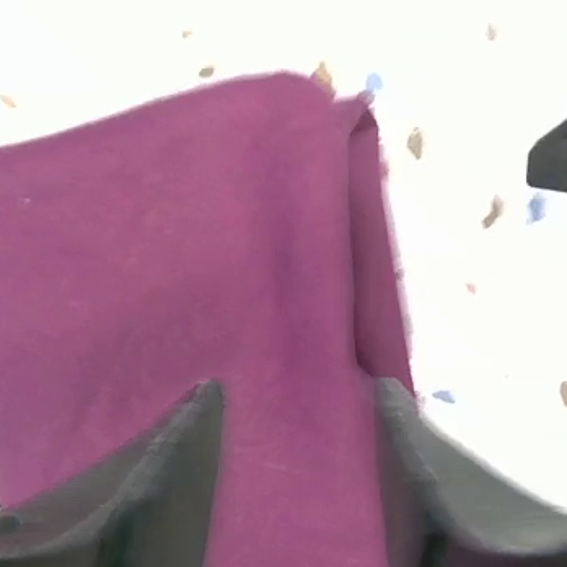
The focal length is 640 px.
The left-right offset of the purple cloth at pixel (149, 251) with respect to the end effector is 65 millimeters to the left.
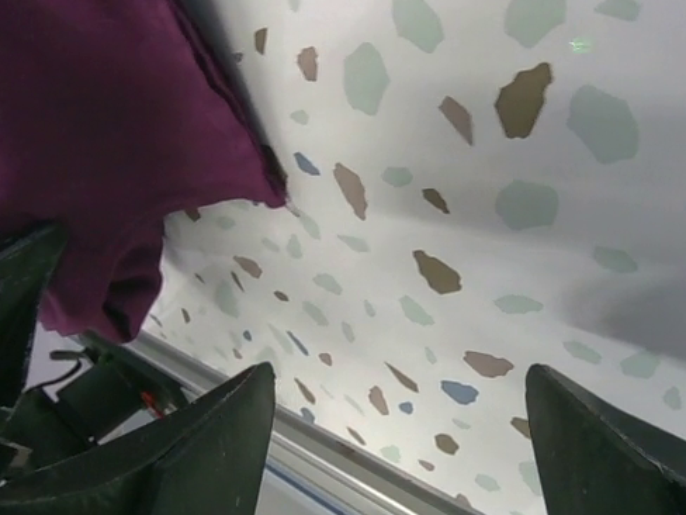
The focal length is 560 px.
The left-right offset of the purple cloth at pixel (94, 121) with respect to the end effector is 113 millimeters to the left.
